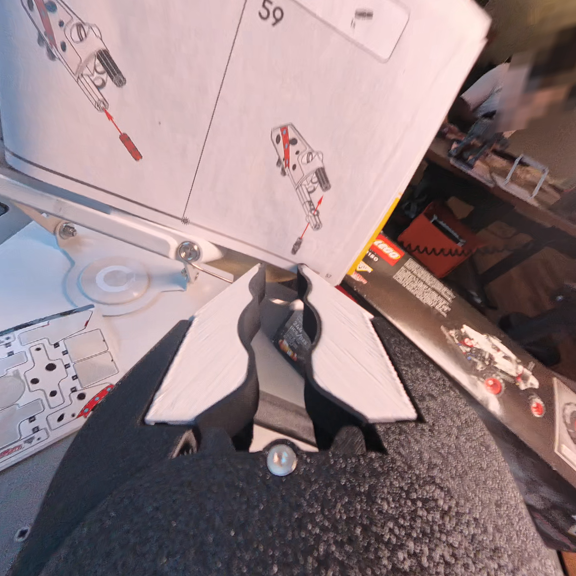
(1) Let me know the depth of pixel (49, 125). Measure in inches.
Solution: Approximately 4.5 in.
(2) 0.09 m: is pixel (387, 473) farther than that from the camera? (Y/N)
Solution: N
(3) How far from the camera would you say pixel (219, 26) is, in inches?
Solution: 4.2 in, roughly.
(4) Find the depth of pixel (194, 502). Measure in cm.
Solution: Roughly 4.5 cm from the viewpoint.
